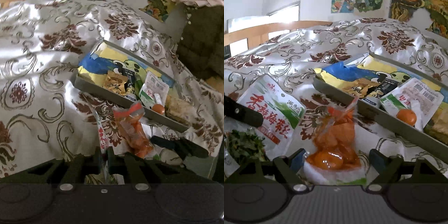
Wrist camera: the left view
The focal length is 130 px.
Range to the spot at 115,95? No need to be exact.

30 centimetres.

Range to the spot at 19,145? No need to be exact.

14 centimetres.

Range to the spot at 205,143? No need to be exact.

34 centimetres.

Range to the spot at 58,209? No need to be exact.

4 centimetres.

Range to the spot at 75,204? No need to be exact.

4 centimetres.

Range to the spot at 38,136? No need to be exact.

16 centimetres.

